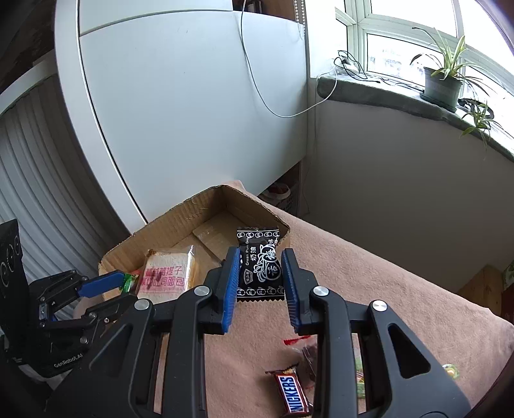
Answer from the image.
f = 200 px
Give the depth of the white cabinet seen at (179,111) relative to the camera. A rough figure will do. 31 cm
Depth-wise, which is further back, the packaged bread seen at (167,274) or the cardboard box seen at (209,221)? the cardboard box
